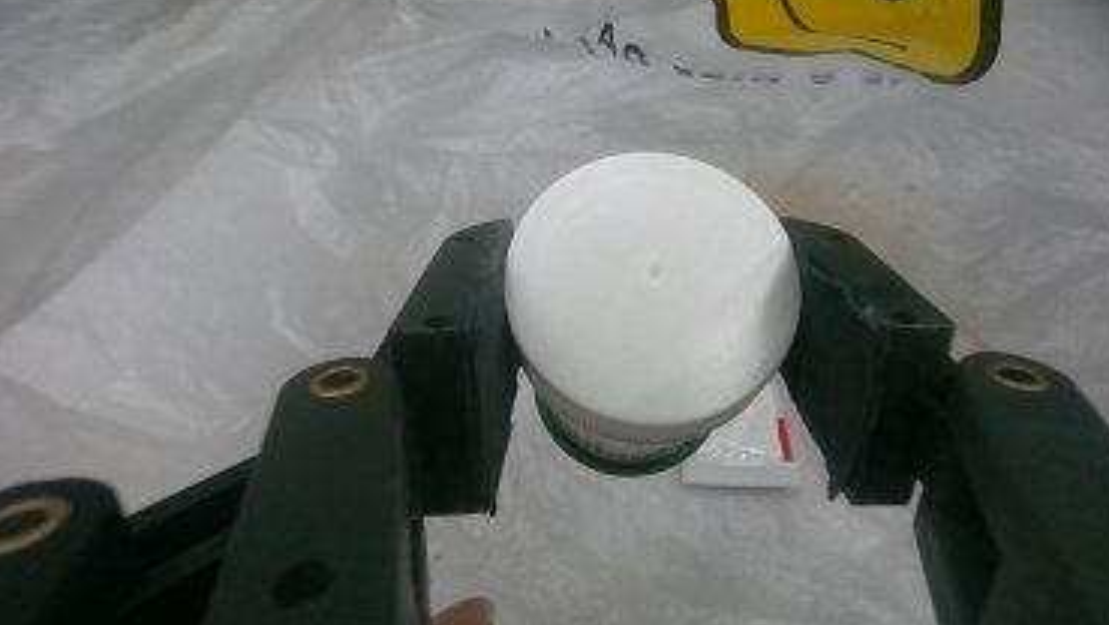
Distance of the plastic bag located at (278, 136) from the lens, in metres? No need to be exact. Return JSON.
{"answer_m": 0.29}
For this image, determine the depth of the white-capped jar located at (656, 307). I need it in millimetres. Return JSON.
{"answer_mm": 77}
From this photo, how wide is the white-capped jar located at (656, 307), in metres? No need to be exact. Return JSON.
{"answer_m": 0.04}
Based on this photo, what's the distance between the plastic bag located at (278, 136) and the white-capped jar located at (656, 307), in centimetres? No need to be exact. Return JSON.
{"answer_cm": 28}
